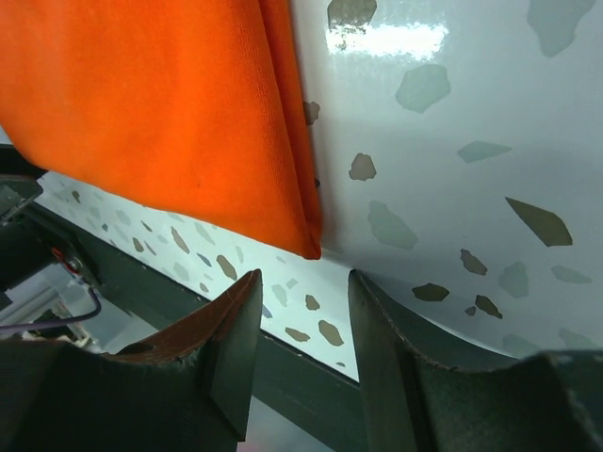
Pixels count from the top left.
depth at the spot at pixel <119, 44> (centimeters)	12.3
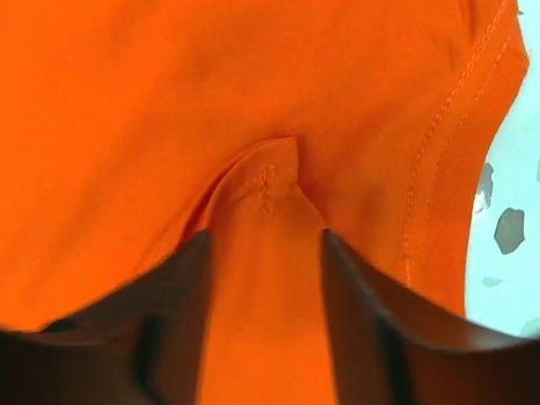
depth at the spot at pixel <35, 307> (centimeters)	22.1
